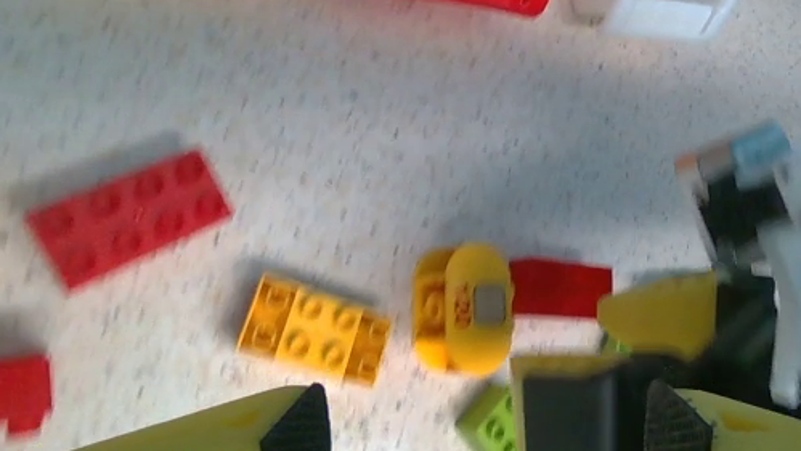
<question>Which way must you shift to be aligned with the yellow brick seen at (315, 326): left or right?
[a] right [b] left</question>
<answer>b</answer>
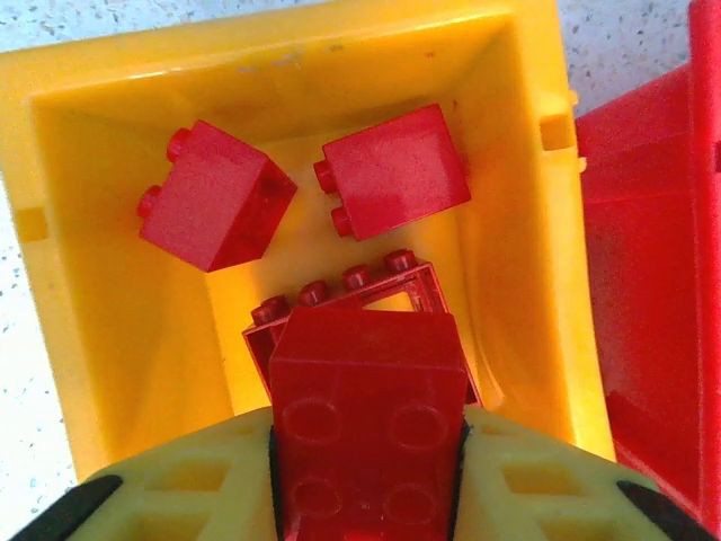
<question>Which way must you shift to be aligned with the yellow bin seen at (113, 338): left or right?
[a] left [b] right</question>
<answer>a</answer>
